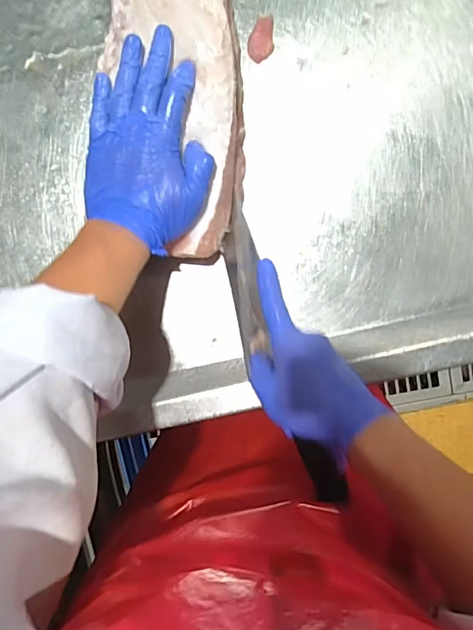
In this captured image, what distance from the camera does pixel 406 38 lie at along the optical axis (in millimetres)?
433

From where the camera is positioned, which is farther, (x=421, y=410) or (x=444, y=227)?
(x=421, y=410)

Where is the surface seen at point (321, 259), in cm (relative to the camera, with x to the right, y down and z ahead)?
(8.4, -5.5, 45.8)

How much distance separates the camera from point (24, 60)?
455mm

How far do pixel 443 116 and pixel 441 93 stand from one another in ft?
0.067

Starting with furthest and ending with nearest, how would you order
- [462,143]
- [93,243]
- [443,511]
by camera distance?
[462,143] > [93,243] > [443,511]

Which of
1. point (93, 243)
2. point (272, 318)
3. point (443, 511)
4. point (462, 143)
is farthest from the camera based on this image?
point (462, 143)

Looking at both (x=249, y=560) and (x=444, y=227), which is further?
(x=444, y=227)

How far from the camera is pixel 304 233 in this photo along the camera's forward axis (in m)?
0.458

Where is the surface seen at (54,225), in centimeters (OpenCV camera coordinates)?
(-18.3, -9.0, 46.6)

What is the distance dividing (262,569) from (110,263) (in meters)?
0.237

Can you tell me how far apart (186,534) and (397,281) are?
11.59 inches

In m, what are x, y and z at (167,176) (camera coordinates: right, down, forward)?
(-0.056, -0.113, 0.377)

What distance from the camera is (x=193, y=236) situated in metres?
0.409

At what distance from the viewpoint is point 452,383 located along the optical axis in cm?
129.6

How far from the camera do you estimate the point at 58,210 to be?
1.528 feet

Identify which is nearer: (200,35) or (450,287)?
(200,35)

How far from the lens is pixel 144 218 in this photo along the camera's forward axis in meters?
0.373

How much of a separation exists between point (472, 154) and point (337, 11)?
7.25 inches

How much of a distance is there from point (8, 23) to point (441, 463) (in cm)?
54.3

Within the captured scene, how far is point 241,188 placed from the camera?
0.452 metres

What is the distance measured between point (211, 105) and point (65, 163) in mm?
167

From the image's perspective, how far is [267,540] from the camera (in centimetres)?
32.3
